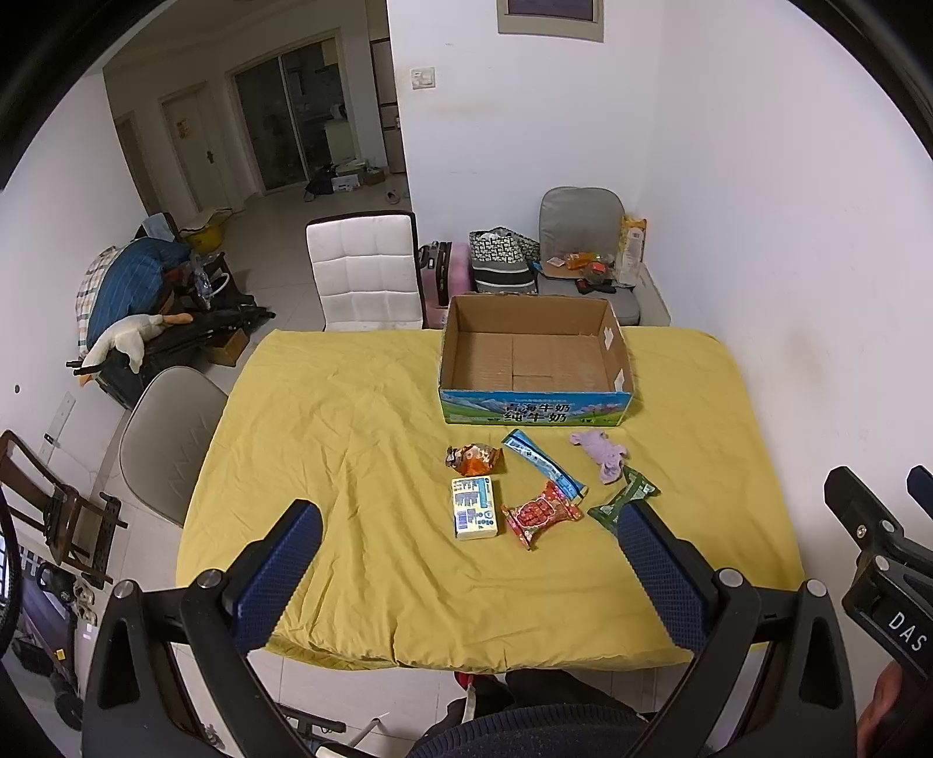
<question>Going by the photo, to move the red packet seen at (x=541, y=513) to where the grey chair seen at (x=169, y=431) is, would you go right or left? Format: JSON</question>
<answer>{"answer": "left"}</answer>
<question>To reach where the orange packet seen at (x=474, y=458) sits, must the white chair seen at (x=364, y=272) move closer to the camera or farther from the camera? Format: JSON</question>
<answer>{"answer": "closer"}</answer>
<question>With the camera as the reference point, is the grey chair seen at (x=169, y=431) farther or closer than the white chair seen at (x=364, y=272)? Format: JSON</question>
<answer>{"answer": "closer"}</answer>
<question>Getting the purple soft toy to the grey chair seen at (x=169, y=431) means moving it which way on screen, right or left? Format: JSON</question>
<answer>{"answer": "left"}</answer>
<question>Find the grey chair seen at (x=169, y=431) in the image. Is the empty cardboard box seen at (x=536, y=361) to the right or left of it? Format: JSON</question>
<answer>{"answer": "right"}</answer>
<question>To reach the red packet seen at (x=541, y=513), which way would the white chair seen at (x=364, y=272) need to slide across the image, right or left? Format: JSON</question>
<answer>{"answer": "right"}</answer>
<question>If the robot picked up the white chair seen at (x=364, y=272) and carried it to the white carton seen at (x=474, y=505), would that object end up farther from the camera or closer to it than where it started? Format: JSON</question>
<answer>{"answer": "closer"}</answer>
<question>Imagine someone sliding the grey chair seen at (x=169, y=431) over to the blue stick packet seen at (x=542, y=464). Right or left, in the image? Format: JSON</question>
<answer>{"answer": "right"}</answer>
